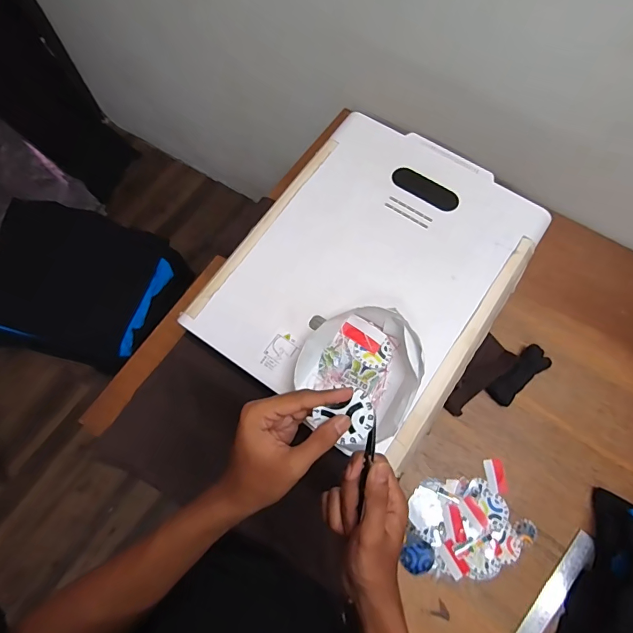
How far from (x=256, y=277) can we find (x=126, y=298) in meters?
0.86

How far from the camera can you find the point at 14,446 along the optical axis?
1.47 meters

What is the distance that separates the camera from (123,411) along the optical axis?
0.73m

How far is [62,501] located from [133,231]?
0.99m

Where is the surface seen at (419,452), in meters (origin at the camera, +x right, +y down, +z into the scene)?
(0.184, 0.242, 0.722)

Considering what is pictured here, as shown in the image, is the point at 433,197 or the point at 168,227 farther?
the point at 168,227

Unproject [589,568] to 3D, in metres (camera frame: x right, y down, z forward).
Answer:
(0.434, 0.400, 0.645)

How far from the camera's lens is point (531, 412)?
727 mm

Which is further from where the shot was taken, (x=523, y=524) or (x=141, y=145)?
(x=141, y=145)

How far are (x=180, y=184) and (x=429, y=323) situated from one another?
5.498 ft

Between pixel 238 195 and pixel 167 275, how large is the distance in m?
1.04

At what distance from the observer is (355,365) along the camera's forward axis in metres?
0.58

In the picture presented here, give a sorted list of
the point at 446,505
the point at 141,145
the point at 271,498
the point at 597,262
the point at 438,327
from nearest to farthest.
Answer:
the point at 271,498 → the point at 438,327 → the point at 446,505 → the point at 597,262 → the point at 141,145

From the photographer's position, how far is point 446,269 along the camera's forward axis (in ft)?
2.13

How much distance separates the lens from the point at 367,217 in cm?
68.3

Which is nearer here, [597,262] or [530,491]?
[530,491]

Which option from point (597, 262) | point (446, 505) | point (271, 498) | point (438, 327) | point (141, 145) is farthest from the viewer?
point (141, 145)

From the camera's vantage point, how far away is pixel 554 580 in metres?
0.65

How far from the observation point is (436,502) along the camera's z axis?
688mm

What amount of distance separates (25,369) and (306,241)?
4.818 feet

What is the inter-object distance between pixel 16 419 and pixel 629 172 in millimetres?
2116

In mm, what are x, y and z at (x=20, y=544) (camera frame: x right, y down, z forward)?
(-1027, 790, 1404)

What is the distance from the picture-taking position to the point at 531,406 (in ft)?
2.39
